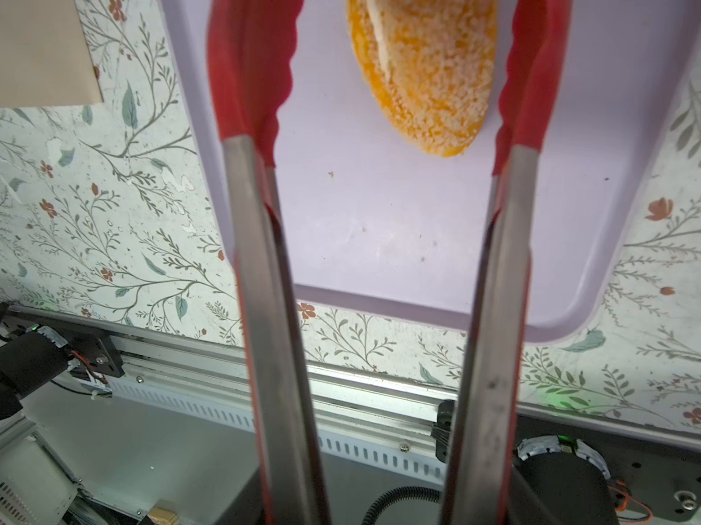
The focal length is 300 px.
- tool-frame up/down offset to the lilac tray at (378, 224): up 0.6 inches
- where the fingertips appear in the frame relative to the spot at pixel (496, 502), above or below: above
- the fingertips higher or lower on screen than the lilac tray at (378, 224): lower
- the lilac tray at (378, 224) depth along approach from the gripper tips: 5.3 inches
